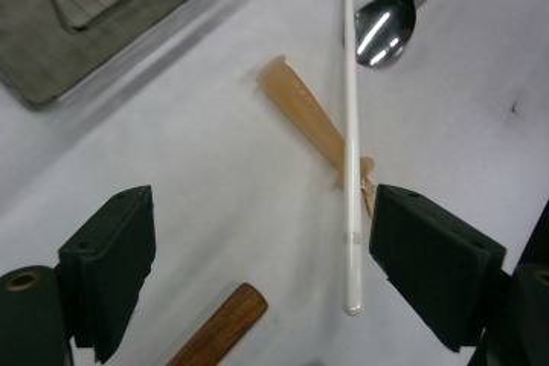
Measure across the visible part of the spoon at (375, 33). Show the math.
Actual size: about 3.4 cm
Endpoints: (356, 33), (410, 33)
Apparent size = 410 - 356 = 54 px
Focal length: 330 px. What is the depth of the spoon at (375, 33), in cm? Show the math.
Distance from the camera = focal length * actual size / apparent size = 330 * 3.4 / 54 = 20.8 cm
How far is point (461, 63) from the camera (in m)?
0.222
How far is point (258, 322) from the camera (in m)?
0.155
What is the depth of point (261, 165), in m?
0.178
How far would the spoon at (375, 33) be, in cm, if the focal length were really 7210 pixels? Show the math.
Distance from the camera = focal length * actual size / apparent size = 7210 * 3.4 / 54 = 454.0 cm
